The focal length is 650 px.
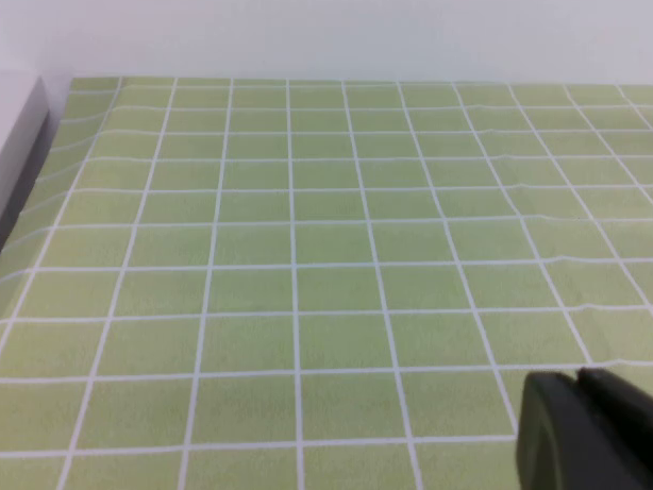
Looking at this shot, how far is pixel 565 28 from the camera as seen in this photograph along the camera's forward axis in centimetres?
59.7

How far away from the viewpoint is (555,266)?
39.5 centimetres

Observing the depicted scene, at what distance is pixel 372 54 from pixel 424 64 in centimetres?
5.0

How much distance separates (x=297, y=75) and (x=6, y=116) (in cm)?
25.1

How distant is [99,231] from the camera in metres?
0.41

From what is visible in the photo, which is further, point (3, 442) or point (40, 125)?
point (40, 125)

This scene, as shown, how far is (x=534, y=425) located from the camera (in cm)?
10.6

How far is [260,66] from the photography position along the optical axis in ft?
1.99

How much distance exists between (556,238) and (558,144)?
0.14 meters

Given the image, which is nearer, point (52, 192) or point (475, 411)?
point (475, 411)

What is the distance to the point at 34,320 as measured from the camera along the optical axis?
0.35 metres

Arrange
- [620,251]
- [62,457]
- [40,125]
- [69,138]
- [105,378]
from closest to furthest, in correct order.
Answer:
[62,457]
[105,378]
[620,251]
[69,138]
[40,125]

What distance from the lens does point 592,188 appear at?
0.47m

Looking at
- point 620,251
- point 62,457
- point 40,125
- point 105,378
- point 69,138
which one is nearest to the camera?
point 62,457

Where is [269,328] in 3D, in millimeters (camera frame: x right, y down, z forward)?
(-31, 45, 348)

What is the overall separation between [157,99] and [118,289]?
255 millimetres

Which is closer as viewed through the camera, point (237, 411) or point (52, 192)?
point (237, 411)

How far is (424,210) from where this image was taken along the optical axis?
44.1cm

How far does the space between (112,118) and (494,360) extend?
1.218 ft

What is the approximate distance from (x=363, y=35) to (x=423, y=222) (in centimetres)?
24.2

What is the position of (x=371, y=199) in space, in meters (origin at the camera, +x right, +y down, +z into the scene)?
(0.032, -0.032, 0.452)

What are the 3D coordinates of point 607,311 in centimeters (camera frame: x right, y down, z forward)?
(15.8, 3.8, 36.5)

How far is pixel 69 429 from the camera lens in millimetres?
293
